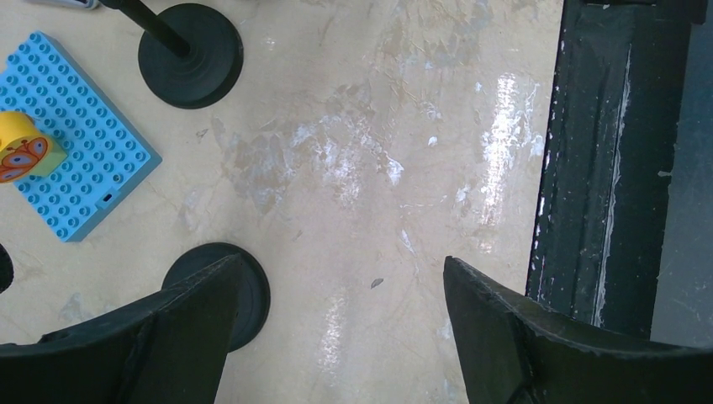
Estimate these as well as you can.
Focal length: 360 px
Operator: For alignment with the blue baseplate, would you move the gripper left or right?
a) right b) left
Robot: b) left
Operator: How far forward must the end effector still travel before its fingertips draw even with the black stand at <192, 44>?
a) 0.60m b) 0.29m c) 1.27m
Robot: b) 0.29m
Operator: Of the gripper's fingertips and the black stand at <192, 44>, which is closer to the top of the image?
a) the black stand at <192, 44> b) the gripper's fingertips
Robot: a) the black stand at <192, 44>
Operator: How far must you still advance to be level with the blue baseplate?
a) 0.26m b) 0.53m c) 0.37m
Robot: a) 0.26m
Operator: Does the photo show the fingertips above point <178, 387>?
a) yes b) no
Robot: a) yes
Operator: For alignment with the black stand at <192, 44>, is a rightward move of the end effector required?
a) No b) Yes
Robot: a) No
